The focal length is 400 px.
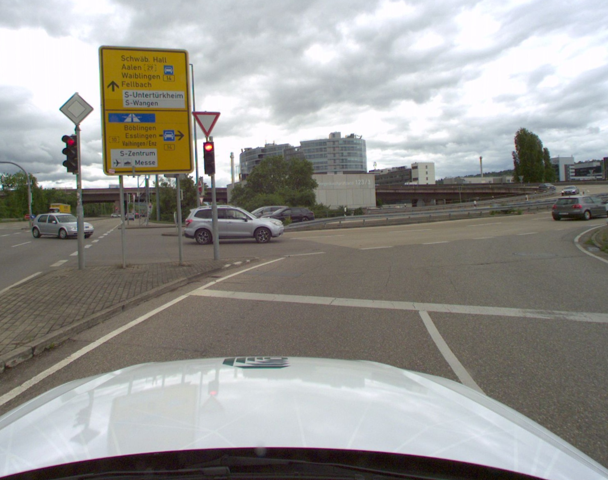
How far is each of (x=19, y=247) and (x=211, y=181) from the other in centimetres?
1123

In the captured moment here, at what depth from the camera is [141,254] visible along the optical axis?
1374 centimetres

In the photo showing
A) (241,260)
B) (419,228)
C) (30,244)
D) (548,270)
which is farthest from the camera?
(419,228)

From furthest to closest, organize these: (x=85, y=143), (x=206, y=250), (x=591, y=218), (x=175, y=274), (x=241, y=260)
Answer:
(x=591, y=218) → (x=206, y=250) → (x=241, y=260) → (x=85, y=143) → (x=175, y=274)

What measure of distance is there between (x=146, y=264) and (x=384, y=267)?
20.2ft

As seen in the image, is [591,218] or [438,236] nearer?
[438,236]

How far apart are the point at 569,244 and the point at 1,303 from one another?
1645cm

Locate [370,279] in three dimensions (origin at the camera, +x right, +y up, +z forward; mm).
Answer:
(1276, -769, 8529)

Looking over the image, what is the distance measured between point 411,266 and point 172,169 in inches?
254

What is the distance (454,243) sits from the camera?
15.9 m

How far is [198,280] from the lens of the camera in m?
8.17

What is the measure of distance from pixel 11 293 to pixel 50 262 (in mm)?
6186

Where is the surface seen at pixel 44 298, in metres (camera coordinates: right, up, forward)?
(-4.13, -0.93, 5.90)

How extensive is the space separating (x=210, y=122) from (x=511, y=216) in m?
27.1

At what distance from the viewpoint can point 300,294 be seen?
7.01m

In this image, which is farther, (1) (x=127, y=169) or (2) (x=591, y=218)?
(2) (x=591, y=218)

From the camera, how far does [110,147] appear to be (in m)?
9.26

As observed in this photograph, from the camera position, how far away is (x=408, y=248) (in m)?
14.3

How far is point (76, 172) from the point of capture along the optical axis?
29.4 feet

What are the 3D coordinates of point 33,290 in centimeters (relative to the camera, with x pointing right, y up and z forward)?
(-473, -89, 643)

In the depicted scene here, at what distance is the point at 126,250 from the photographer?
1519 cm

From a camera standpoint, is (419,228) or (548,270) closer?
(548,270)

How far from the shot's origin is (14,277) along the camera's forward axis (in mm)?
8911
